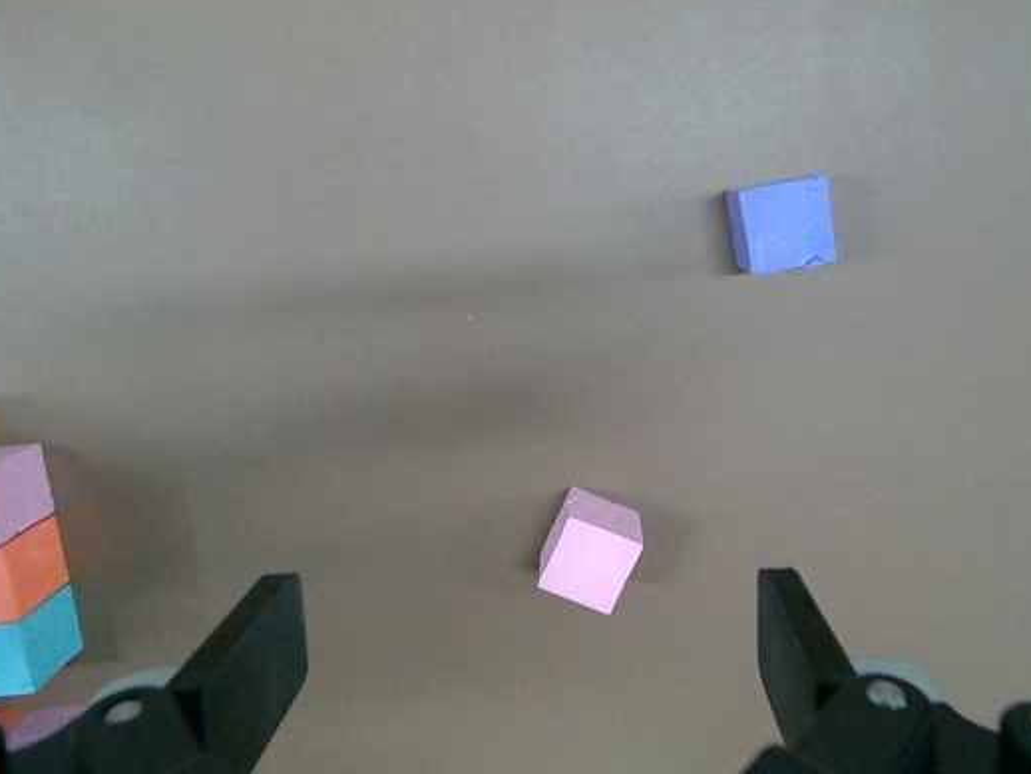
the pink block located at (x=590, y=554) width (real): 0.06 m
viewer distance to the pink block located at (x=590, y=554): 0.56 m
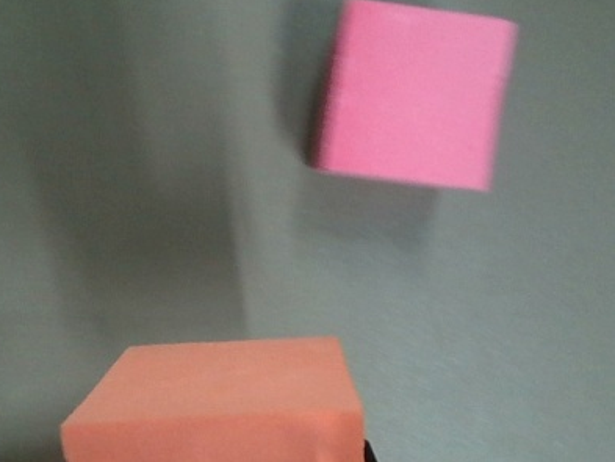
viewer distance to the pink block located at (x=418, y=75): 0.21 m
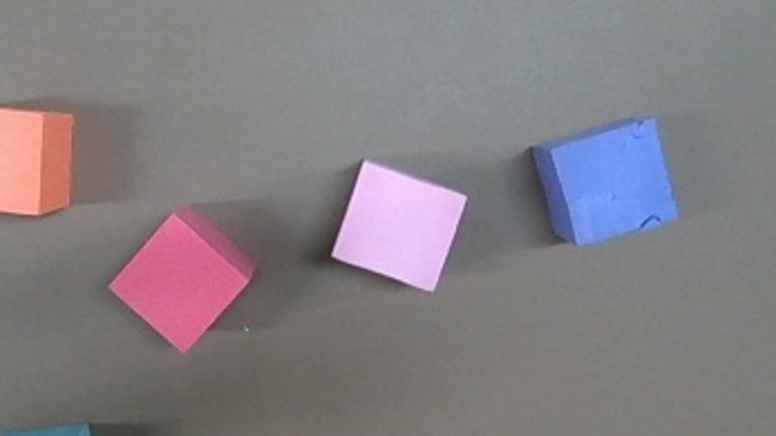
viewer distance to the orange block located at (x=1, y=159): 0.50 m
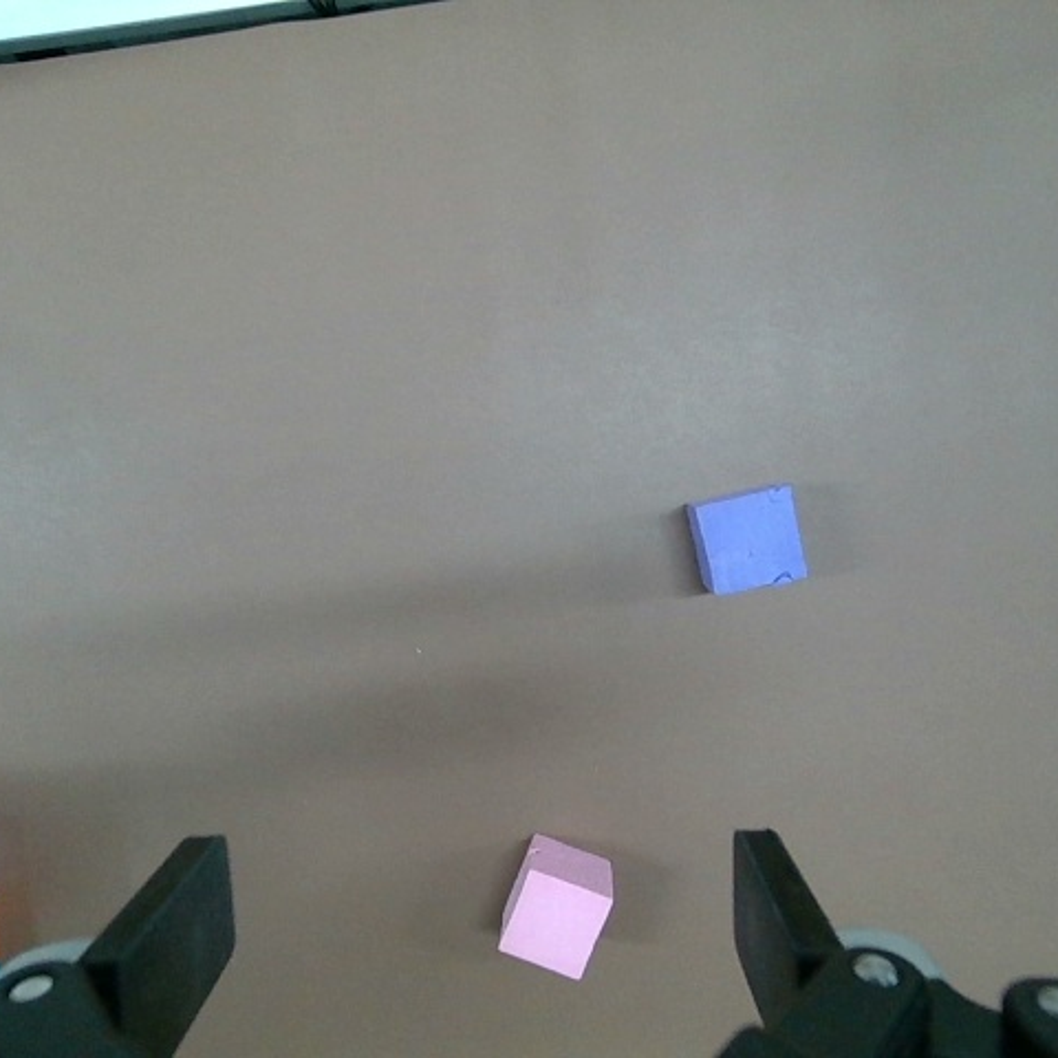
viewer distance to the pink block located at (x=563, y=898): 0.56 m
